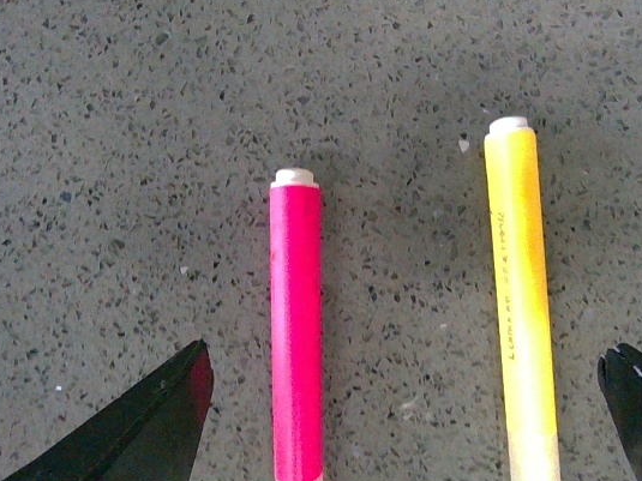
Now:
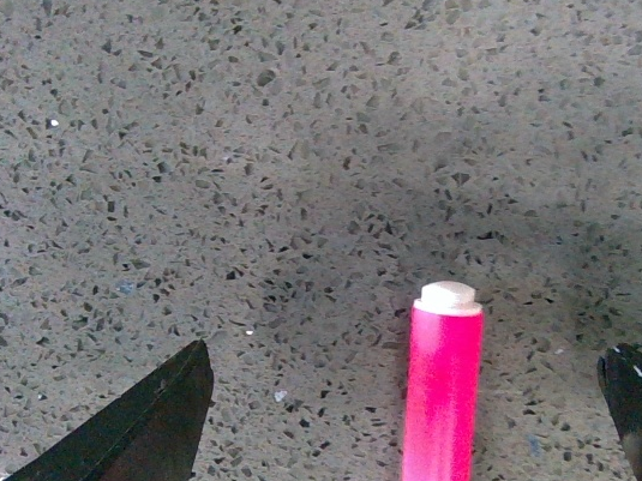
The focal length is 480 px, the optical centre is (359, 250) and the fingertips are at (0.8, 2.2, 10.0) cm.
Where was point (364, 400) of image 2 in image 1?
[245, 266]
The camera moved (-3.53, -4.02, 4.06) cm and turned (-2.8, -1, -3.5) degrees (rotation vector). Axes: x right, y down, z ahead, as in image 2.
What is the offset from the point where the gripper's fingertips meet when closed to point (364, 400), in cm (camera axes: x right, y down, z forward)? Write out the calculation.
In image 1: (245, 266)
Lens distortion: small
Corrected for the turn = (245, 266) rotated by (2.8, 1, 3.5) degrees = (254, 236)
Shift in y = 236 - 400 = -164 px
Pixels from centre = 236 - 250 = -14 px
Depth = (focal length * move down - pixels from centre * move ahead) / shift = (480 * (-4.02) - (-14) * 4.06) / (-164) = (-1929.6 - (-56.84)) / (-164) = -1872.76 / (-164) = 11.4 cm
Right of the camera = (x - centre x) * depth / focal length = (364 - 359) * 11.4 / 480 = 0.1 cm
Down from the camera = (y - centre y) * depth / focal length = (400 - 250) * 11.4 / 480 = 3.6 cm
Offset = (right, down, depth) - fingertips = (0.1, 3.6, 11.4) - (0.8, 2.2, 10.0) = (-0.7, 1.4, 1.4) cm
Is that point where the fingertips would close? no
